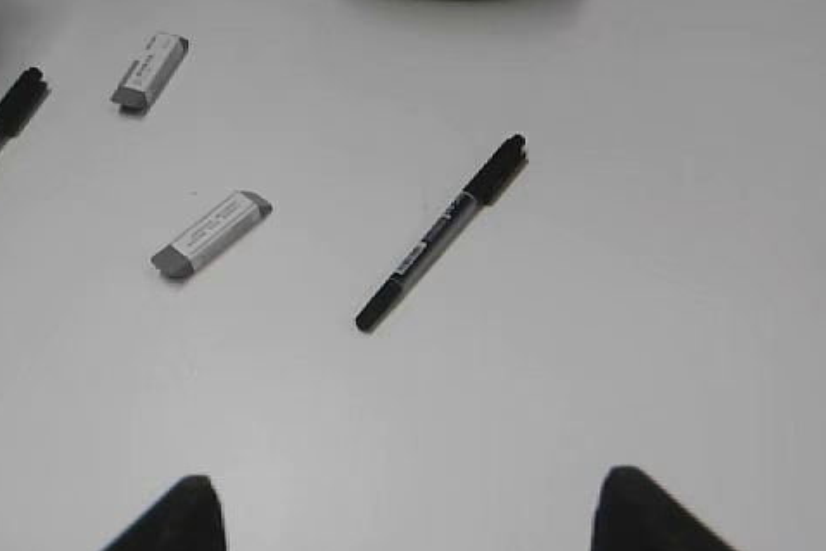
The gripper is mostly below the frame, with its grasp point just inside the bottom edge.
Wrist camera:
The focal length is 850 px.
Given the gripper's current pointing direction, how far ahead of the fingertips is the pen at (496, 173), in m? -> Roughly 0.326 m ahead of the tips.
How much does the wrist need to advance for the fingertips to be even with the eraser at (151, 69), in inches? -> Approximately 15.4 in.
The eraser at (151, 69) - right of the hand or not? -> no
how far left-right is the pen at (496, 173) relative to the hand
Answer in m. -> My estimate is 0.048 m to the right.
